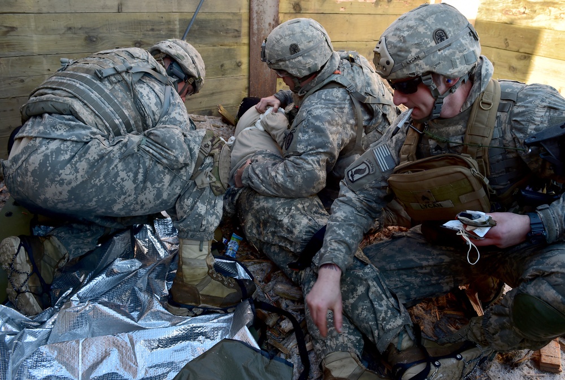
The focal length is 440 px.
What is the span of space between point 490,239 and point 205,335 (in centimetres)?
167

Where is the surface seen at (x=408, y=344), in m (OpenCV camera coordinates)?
(0.68, 0.83, 2.35)

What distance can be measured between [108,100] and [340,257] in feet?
5.25

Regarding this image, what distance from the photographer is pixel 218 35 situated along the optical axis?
472 cm

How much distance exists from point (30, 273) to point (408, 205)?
2238mm

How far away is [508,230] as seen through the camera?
6.67 feet

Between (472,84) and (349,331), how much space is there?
4.88 feet

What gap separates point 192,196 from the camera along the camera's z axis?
2.77 meters

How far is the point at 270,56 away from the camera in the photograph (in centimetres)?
323

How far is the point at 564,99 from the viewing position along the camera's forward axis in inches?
86.2

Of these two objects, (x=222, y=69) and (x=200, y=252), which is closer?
(x=200, y=252)

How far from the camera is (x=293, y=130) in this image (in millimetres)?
3211

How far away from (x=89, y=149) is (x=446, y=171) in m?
1.88

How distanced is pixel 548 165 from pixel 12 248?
2.91 m

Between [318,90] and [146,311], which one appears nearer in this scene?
[146,311]

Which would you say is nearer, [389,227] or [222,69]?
[389,227]

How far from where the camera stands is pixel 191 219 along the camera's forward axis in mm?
2775

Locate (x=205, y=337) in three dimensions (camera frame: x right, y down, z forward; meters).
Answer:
(-0.45, 0.88, 2.59)

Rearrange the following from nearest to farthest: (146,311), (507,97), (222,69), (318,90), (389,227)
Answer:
(507,97), (146,311), (318,90), (389,227), (222,69)

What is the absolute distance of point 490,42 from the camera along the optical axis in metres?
6.88

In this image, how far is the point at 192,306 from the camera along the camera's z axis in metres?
2.75

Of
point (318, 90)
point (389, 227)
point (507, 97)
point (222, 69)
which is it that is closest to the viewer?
point (507, 97)

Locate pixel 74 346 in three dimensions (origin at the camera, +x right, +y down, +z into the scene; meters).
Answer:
(-1.14, 0.85, 2.37)
